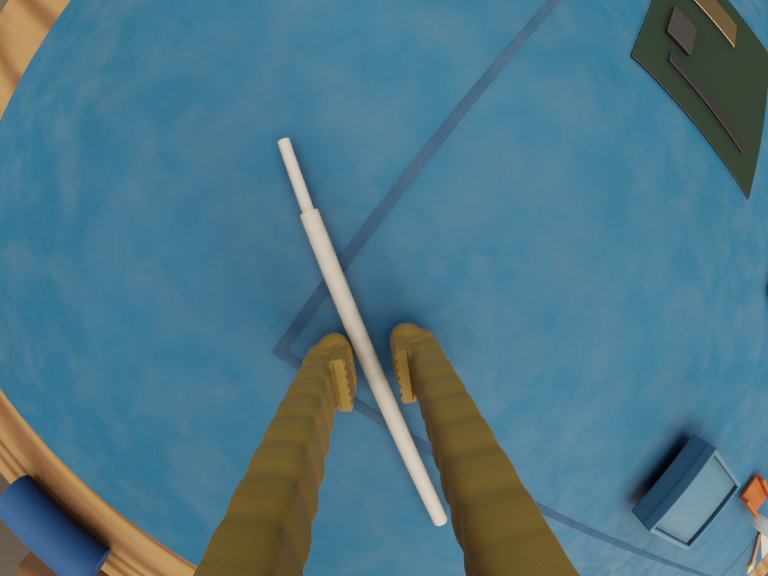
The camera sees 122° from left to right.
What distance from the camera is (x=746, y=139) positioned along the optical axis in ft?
0.717

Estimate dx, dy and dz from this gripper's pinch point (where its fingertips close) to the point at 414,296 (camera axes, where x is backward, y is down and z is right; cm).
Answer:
(-0.4, -4.2, 2.7)

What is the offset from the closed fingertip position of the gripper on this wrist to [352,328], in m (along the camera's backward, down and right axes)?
(0.006, -0.022, -0.013)

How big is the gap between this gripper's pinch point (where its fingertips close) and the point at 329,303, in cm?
4.7

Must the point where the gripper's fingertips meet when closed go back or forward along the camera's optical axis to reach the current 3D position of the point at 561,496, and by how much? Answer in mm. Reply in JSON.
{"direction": "forward", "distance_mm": 35}

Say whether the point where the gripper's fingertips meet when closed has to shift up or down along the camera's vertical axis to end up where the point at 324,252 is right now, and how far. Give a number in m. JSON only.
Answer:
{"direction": "up", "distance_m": 0.069}

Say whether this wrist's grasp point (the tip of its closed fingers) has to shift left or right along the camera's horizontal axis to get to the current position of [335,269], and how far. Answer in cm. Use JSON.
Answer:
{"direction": "left", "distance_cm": 2.3}

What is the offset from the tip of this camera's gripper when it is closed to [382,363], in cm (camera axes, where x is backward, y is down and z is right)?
(-1.0, 0.3, 0.6)

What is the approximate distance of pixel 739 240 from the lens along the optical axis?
236 mm

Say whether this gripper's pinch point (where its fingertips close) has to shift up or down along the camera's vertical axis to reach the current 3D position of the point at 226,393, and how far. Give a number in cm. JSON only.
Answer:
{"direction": "down", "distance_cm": 3.0}

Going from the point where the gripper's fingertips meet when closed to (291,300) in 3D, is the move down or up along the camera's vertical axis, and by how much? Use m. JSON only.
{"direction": "up", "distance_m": 0.039}

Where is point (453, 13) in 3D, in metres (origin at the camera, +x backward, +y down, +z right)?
(-0.205, -0.198, 0.050)

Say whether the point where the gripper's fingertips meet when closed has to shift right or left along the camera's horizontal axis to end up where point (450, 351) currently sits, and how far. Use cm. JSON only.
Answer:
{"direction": "right", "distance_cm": 5.2}

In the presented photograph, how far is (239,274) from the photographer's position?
227 mm

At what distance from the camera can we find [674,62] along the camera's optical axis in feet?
0.669

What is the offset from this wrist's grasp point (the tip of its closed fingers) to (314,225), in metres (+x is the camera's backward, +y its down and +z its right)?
(0.016, -0.085, -0.035)

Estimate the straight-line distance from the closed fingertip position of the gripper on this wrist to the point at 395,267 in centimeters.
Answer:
6.2

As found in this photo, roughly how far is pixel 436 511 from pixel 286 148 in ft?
0.935
